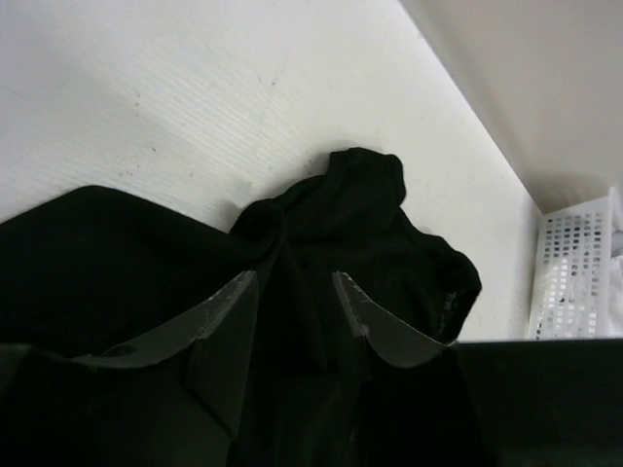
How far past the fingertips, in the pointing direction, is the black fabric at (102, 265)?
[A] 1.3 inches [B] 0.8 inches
[B] 0.8 inches
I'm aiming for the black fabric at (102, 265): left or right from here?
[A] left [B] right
[A] left
